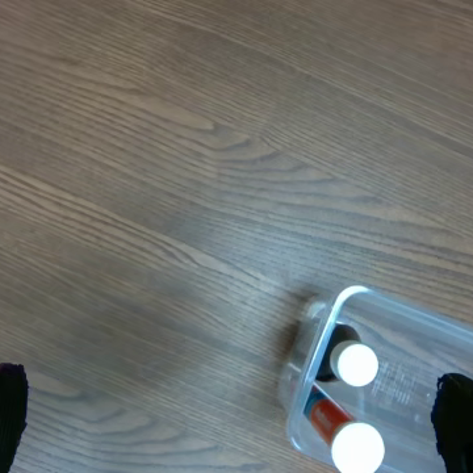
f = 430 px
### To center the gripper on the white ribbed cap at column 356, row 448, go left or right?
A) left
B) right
B

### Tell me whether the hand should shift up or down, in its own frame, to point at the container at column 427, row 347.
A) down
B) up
A

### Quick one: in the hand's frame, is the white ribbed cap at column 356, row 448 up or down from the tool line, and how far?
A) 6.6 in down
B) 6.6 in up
A

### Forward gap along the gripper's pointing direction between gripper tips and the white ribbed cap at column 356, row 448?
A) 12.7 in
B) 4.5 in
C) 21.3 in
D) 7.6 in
B

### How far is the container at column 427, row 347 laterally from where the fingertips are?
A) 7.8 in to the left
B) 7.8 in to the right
B

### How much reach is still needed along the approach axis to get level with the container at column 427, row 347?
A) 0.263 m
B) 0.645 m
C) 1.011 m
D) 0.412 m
A

